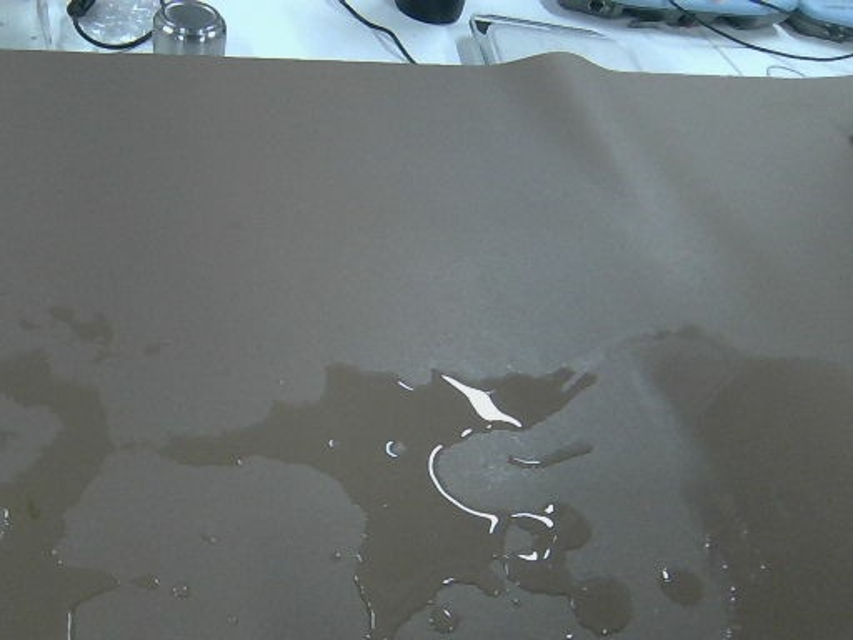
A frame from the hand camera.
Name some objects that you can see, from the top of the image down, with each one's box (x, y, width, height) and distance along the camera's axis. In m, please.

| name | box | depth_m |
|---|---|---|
| clear plastic container | [471, 15, 169, 57] | 0.700 |
| water puddle | [658, 567, 45, 40] | 0.300 |

